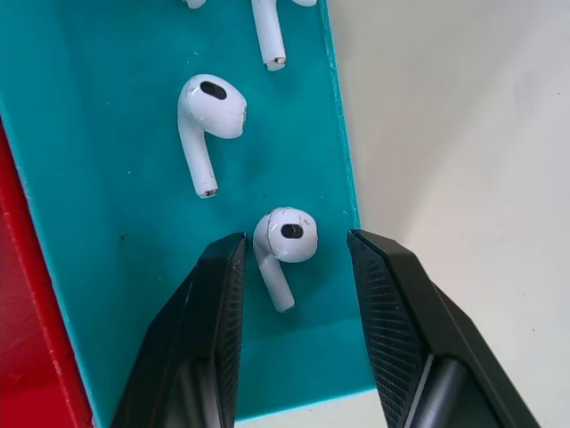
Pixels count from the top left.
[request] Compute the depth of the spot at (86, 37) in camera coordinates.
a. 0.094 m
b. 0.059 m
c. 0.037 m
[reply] a
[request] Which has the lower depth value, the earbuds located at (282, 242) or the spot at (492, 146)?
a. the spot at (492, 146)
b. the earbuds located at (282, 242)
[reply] b
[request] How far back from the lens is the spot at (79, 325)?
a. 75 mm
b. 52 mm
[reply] a
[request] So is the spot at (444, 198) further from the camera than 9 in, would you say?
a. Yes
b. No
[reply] b
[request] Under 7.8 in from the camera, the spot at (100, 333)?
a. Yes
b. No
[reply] a
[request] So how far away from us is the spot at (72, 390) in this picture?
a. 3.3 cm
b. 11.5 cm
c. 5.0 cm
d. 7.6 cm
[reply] d
